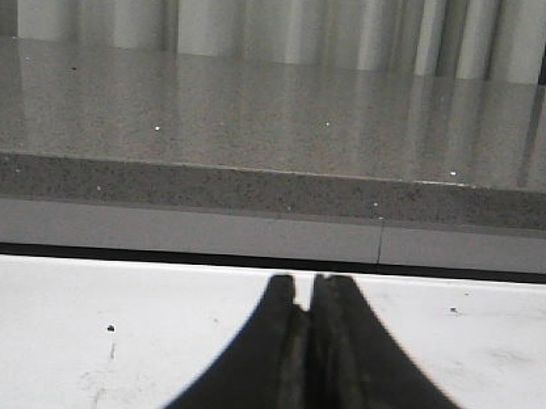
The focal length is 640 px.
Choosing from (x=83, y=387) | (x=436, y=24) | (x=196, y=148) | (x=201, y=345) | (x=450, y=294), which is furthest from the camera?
(x=436, y=24)

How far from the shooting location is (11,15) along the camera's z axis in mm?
1172

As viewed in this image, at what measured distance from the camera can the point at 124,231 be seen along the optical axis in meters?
0.598

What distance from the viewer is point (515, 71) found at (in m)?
1.172

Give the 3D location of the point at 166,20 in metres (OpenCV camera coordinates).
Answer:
(-0.196, -0.338, 1.186)

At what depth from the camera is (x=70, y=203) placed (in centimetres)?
58.7

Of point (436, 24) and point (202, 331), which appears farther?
point (436, 24)

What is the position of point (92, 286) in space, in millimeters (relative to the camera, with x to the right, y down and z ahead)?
(-149, 68, 553)

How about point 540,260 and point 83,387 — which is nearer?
point 83,387

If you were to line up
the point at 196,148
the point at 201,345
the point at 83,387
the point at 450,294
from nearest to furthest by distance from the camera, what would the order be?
the point at 83,387, the point at 201,345, the point at 450,294, the point at 196,148

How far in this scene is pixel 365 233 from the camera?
1.975 ft

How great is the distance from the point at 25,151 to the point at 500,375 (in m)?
0.429

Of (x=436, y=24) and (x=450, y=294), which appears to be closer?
(x=450, y=294)

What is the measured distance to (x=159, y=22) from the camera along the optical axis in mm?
1175

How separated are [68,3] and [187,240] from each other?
28.22 inches

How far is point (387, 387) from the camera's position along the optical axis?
78mm

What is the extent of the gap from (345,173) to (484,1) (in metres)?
0.712

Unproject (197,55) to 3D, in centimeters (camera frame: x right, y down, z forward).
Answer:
(-13.4, -26.5, 114.7)

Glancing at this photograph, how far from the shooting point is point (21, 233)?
60.1 cm

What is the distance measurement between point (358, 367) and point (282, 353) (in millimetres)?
11

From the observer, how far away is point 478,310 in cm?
55.4

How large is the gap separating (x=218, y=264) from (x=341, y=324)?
515mm

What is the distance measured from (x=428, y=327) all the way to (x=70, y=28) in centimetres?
89.9
